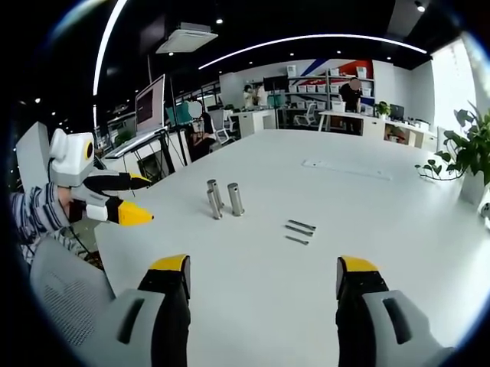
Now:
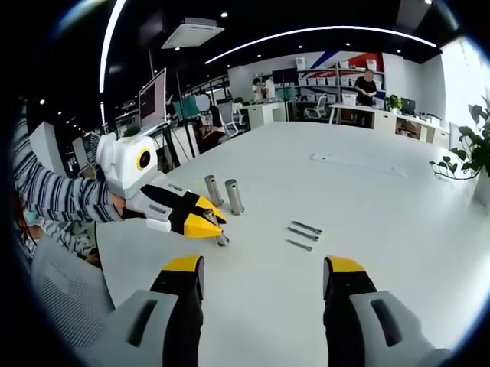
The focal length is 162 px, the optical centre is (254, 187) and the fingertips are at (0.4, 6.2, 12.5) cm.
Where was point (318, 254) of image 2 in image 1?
[313, 250]
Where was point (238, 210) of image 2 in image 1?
[239, 211]
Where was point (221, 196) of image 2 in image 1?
[222, 199]
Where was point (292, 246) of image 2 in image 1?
[289, 241]
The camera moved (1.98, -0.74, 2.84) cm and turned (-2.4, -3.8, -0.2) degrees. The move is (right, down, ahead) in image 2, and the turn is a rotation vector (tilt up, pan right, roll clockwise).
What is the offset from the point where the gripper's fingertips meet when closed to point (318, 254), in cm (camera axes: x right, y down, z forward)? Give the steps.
In image 1: (313, 250)
Lens distortion: too large to triangulate
Estimated depth ≈ 19.3 cm
Right of the camera ≈ 8.5 cm
Down from the camera ≈ 9.1 cm
Offset = (right, down, depth) − fingertips = (8.5, 9.1, 19.3) − (0.4, 6.2, 12.5) = (8.1, 2.9, 6.8) cm
Between the fingers? no
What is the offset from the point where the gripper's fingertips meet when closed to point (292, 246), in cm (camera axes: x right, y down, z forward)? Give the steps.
In image 1: (289, 241)
Lens distortion: too large to triangulate
Estimated depth ≈ 21.4 cm
Right of the camera ≈ 5.3 cm
Down from the camera ≈ 8.3 cm
Offset = (right, down, depth) − fingertips = (5.3, 8.3, 21.4) − (0.4, 6.2, 12.5) = (4.9, 2.1, 8.9) cm
Between the fingers? no
